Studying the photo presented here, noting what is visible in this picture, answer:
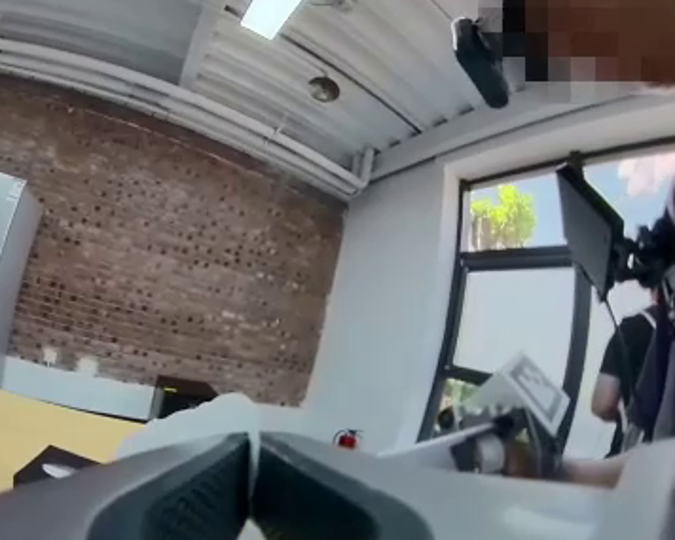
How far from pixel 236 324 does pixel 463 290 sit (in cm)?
176.4

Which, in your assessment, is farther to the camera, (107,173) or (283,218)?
(283,218)

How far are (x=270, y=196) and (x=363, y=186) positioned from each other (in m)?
0.824

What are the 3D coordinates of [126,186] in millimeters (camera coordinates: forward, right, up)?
(1673, -1493, 659)

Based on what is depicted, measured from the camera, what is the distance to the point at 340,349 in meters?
2.513

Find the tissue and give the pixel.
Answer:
(200,419)

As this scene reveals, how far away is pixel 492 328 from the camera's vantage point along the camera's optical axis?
1963 millimetres

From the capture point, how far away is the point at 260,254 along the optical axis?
2364 millimetres

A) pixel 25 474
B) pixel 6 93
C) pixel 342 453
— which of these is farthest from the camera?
pixel 6 93

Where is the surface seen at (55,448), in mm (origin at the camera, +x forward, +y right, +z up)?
(252, -419, -287)

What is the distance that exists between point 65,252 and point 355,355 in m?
2.383

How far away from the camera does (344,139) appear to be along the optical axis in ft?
8.538

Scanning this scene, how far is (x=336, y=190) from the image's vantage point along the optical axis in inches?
110.82

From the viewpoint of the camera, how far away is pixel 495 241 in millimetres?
2135

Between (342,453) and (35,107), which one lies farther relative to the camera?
(35,107)

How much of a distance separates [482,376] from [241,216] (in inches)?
84.57

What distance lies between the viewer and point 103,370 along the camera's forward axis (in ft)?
4.826

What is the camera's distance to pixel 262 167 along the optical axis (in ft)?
7.980
